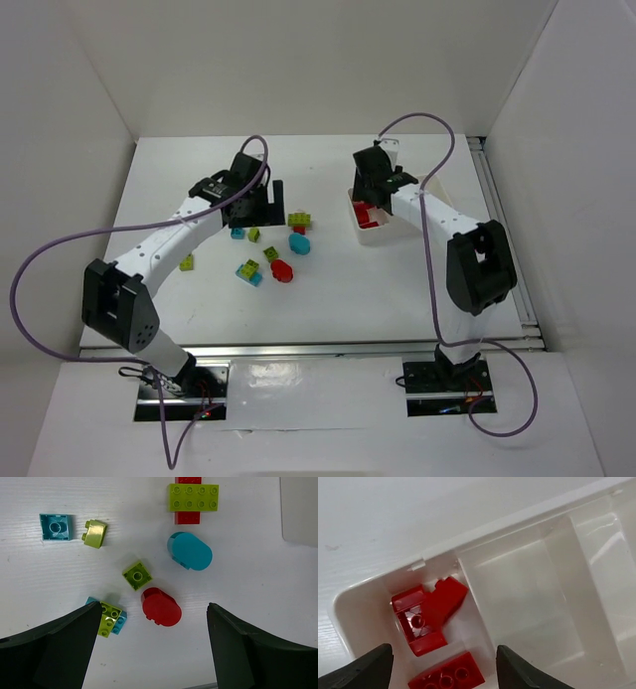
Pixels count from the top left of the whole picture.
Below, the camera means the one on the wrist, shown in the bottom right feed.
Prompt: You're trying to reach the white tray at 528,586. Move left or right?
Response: right

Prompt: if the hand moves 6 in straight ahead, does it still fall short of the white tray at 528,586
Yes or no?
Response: no

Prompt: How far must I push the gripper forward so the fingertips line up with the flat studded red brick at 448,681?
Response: around 2.8 cm

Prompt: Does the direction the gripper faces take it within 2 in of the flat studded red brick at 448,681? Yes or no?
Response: no

